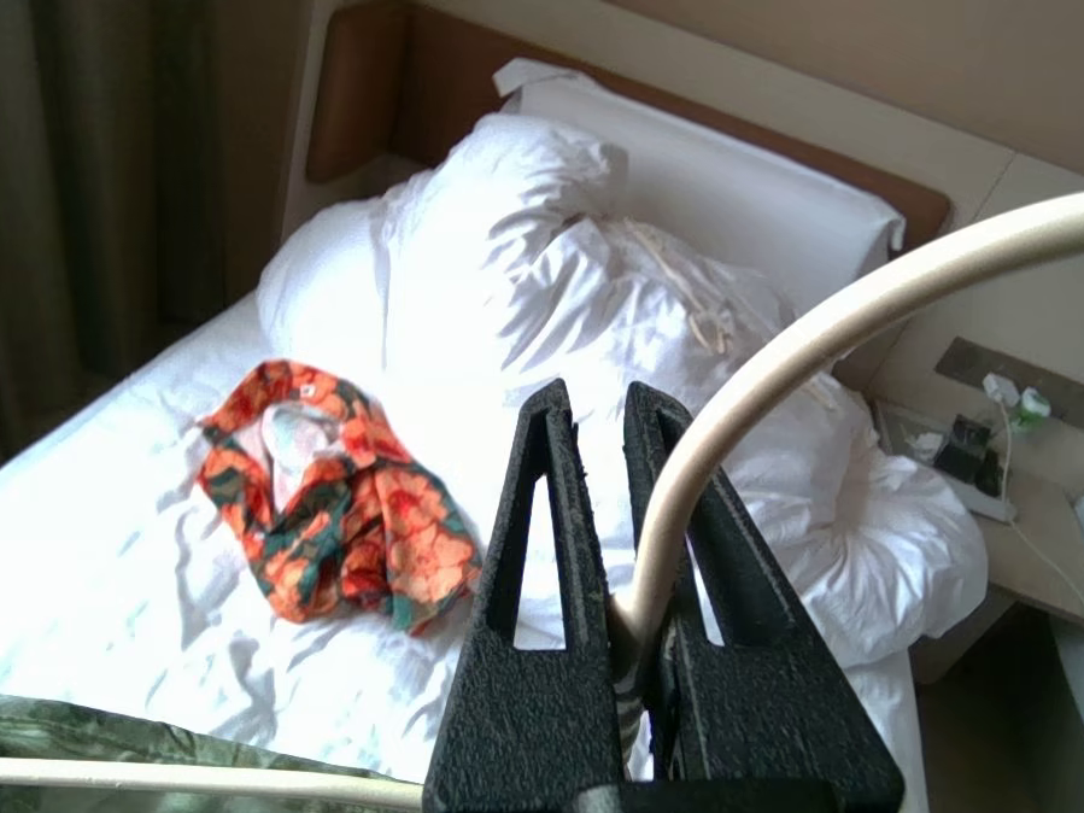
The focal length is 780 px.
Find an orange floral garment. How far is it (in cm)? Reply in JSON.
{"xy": [339, 514], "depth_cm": 87.1}
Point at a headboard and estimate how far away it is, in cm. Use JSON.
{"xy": [409, 64], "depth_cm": 146.8}
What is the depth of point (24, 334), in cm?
160.3
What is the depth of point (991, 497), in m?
1.592
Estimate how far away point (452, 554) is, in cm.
88.0
